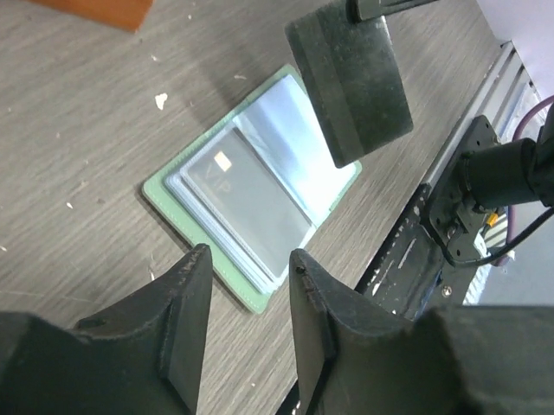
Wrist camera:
Which one is more in the foreground, point x=282, y=53 or point x=186, y=367?
Answer:
Point x=186, y=367.
What's the camera depth reading for point x=316, y=319?
Answer:
~3.2in.
I want to know how far point x=429, y=380 is from the camera.
Answer:
~1.5in.
